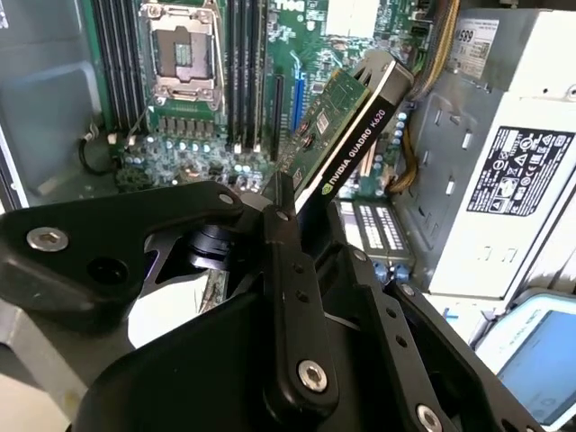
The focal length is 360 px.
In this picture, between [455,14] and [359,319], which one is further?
[455,14]

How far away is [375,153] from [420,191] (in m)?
0.073

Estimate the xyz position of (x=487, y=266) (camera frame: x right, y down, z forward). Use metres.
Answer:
(0.163, 0.042, 0.287)

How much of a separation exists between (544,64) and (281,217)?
0.204 metres

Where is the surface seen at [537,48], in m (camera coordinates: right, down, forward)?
(0.148, -0.099, 0.208)

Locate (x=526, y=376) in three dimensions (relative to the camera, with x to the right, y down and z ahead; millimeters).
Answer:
(384, 258, 563)

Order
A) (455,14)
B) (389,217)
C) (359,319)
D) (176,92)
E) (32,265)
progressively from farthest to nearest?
(389,217) > (176,92) > (455,14) > (359,319) > (32,265)

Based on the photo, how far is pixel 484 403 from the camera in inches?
3.07

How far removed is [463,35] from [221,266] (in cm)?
28.3

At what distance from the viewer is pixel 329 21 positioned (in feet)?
1.069

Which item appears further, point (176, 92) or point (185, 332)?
point (176, 92)

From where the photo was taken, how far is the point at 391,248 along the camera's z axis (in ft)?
1.121

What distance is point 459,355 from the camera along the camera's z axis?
9.1 cm

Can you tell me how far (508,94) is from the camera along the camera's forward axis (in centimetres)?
22.1

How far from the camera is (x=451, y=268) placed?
29.0 centimetres

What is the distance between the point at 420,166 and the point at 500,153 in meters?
0.106

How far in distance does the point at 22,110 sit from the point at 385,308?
0.302 metres

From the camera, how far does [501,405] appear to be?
0.259ft

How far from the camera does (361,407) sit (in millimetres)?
69

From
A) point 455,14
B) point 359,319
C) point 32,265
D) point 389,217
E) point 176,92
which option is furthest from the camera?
point 389,217

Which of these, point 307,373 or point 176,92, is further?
point 176,92

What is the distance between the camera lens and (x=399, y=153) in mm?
391

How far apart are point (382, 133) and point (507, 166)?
15.5cm
